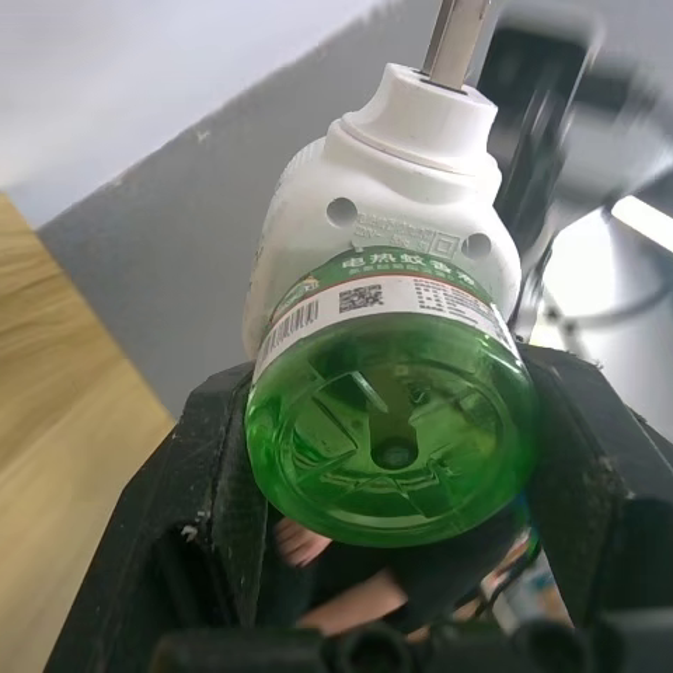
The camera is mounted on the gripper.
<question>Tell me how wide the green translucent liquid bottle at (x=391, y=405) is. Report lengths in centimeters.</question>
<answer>3.9 cm.</answer>
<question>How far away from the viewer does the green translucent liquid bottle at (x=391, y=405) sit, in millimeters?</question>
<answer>77 mm.</answer>
